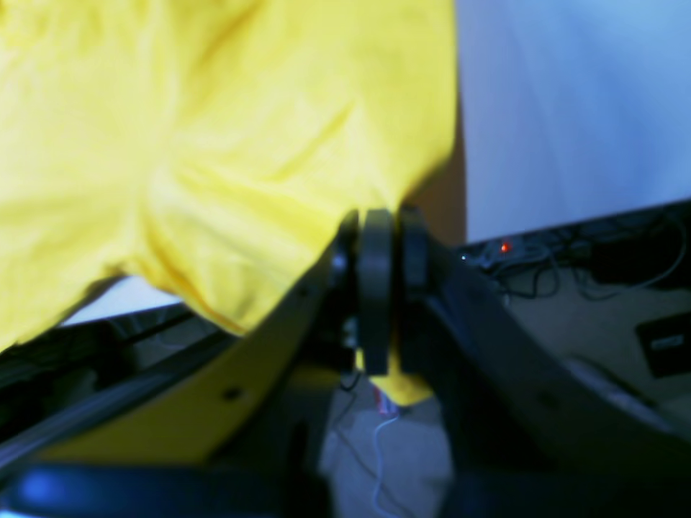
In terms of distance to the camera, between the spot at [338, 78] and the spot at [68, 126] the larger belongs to the spot at [68, 126].
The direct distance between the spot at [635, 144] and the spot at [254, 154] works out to 17.7 cm.
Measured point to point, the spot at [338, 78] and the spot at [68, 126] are 17.6 cm apart.
